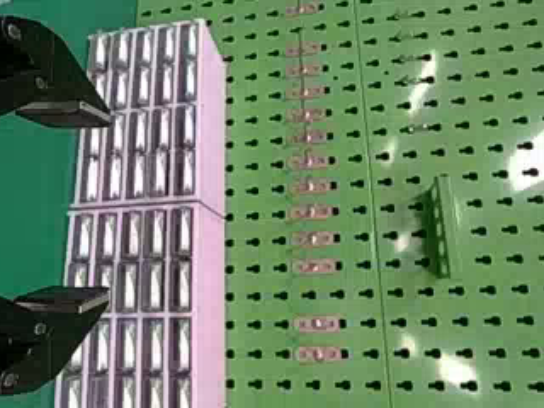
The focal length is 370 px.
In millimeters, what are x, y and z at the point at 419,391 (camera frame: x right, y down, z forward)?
(239, 306, 593)

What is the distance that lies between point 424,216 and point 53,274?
619 mm

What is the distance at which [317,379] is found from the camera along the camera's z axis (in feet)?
2.03

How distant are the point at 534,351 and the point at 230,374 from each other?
0.51 metres

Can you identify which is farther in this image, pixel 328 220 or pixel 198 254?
pixel 328 220

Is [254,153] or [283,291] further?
[254,153]

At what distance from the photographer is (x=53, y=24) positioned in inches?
22.97

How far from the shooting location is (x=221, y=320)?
0.64 m

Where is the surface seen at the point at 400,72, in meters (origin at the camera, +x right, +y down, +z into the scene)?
(0.252, -0.260, 0.726)

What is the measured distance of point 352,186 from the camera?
27.28 inches

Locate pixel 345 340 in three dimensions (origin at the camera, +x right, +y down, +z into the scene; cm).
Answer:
(12.6, 23.5, 62.7)

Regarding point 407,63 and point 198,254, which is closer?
point 198,254

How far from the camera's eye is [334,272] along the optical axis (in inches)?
25.82

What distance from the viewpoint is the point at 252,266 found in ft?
2.23

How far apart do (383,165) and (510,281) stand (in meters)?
0.29

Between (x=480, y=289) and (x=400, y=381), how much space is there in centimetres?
20.3

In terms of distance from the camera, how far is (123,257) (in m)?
0.55

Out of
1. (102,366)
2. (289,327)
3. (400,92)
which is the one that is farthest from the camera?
(400,92)

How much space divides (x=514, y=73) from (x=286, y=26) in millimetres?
460

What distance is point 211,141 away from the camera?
2.141 ft

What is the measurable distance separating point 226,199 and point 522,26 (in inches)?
26.01

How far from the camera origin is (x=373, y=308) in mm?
633

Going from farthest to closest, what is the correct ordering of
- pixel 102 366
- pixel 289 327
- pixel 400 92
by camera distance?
pixel 400 92, pixel 289 327, pixel 102 366
